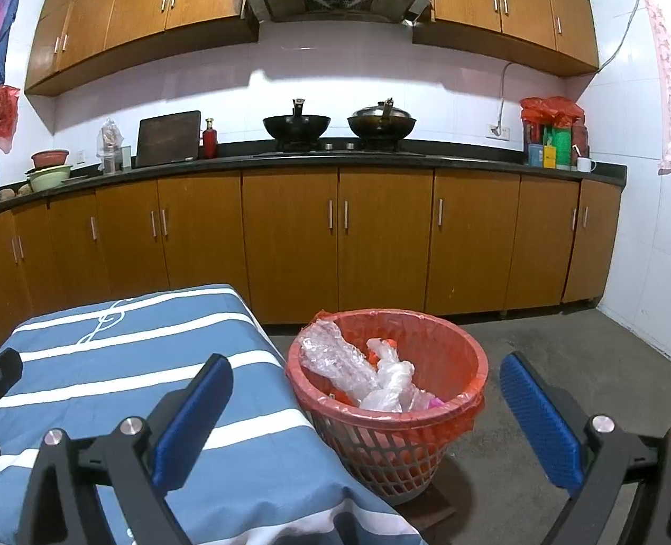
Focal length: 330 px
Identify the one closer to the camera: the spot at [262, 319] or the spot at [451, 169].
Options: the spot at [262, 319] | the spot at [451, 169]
the spot at [451, 169]
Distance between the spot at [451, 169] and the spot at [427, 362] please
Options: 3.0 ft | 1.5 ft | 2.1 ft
3.0 ft
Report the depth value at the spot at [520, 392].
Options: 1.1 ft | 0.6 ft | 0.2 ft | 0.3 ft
0.3 ft
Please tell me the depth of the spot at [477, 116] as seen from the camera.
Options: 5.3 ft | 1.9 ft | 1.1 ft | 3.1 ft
5.3 ft
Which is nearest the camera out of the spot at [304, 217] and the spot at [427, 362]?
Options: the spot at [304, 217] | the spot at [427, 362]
the spot at [427, 362]
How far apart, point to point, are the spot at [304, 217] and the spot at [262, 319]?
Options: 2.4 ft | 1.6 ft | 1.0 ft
1.6 ft
